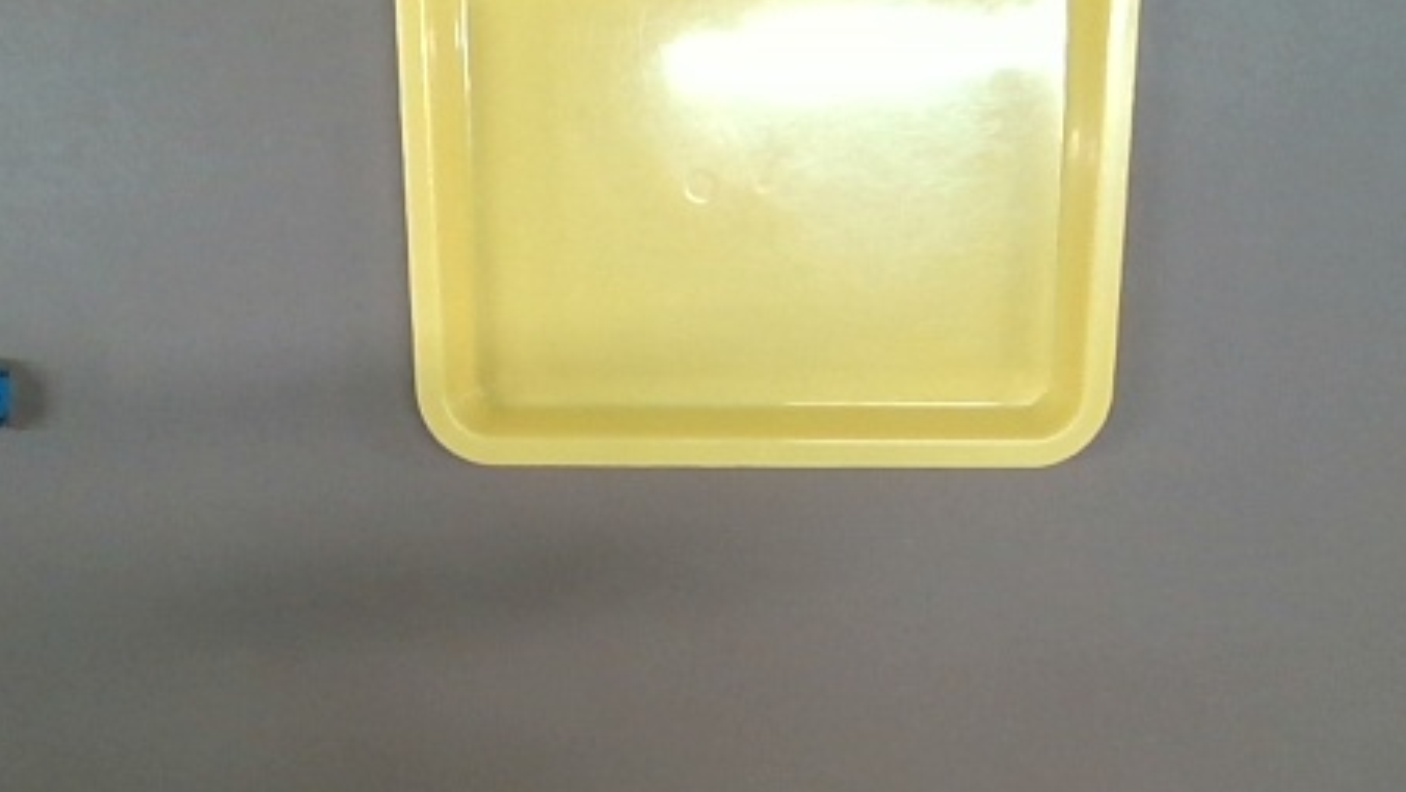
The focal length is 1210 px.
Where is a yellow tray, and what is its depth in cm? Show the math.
Pixel: (768, 148)
Opposite edges: (406, 173), (1123, 173)
Apparent size = 1123 - 406 = 717 px
Actual size: about 33.0 cm
Depth = focal length * actual size / apparent size = 1210 * 33.0 / 717 = 55.7 cm
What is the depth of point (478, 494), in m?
0.620
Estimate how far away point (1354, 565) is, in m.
0.609
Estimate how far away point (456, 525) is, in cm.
62.4
